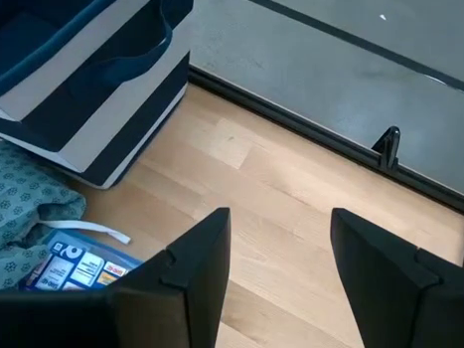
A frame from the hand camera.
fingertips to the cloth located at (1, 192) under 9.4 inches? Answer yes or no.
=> No
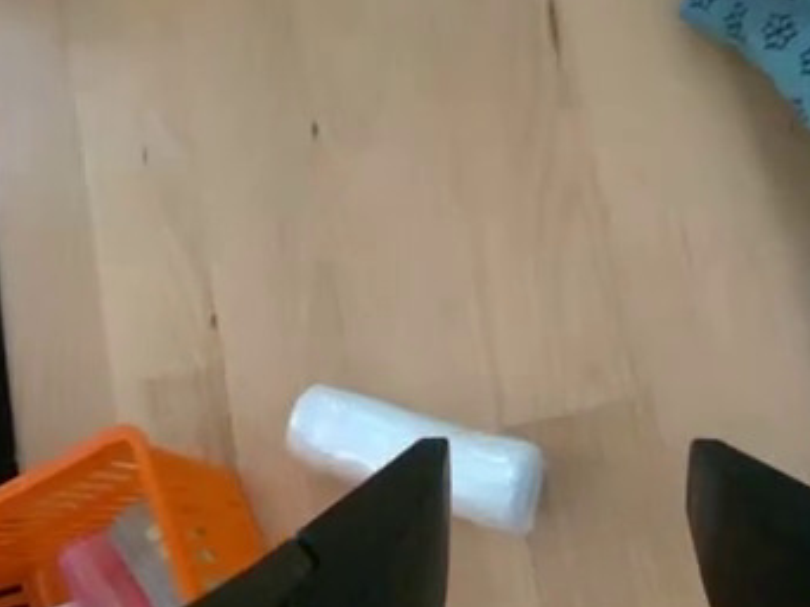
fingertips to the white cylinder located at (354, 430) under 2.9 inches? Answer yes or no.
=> No
